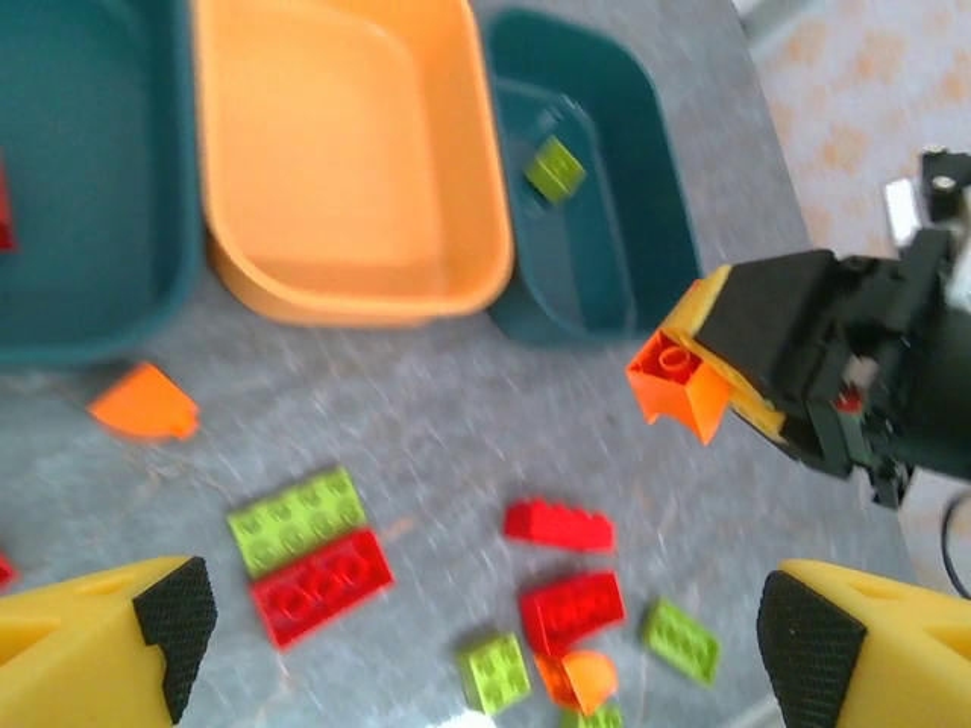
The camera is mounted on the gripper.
Would a block dropped immediately to the image-left of the orange wedge crowd the space between the orange wedge and the green square brick at (493,671)? Answer: No.
If a robot asked for the item further left, in the camera's view, chose wrongly, which did it take, the orange wedge or the green square brick at (493,671)? Answer: The green square brick.
If a gradient fades the image to black at its bottom edge, which of the slim red brick at (559,524) or the orange wedge would be dimmed more? Answer: The slim red brick.
Which is nearer to bumping into the top border of the picture: the orange wedge or the wider red brick at (574,610)? Answer: The orange wedge.
